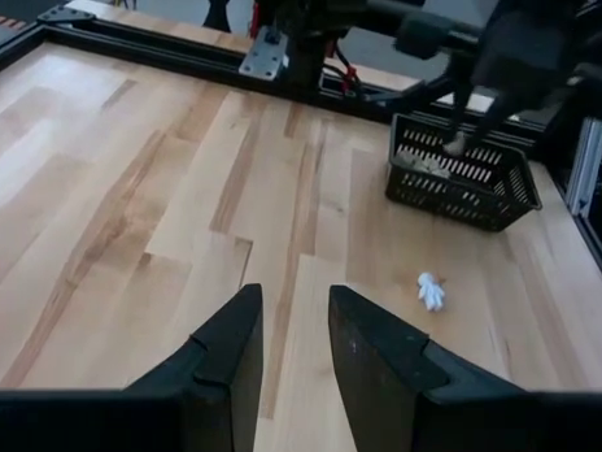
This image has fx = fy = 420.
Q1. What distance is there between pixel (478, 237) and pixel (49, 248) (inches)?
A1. Straight line: 16.4 in.

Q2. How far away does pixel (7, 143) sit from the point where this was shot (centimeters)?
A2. Somewhere near 39.5 cm.

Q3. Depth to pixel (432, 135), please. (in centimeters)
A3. Pixel (432, 135) sits about 51.9 cm away.

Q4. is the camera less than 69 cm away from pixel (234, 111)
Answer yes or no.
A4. Yes.

